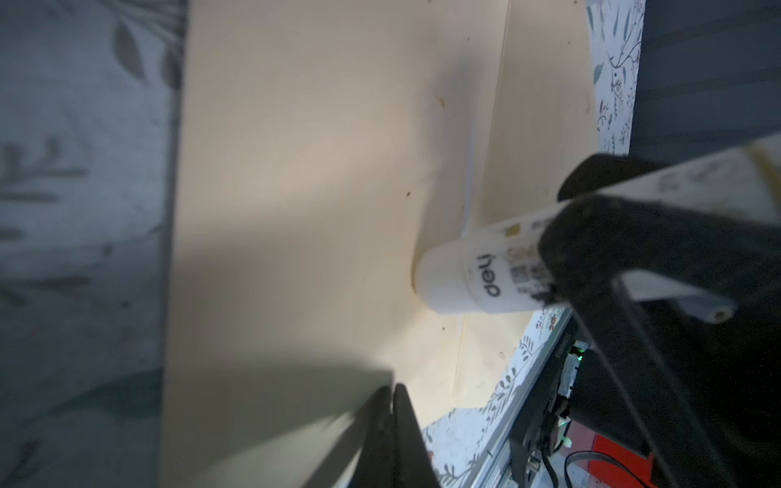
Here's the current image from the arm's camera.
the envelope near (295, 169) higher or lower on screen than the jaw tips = higher
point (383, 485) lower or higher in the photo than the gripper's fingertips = lower
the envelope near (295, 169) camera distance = 6.2 cm
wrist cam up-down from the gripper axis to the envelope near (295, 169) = 7.4 cm up
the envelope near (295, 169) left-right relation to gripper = left
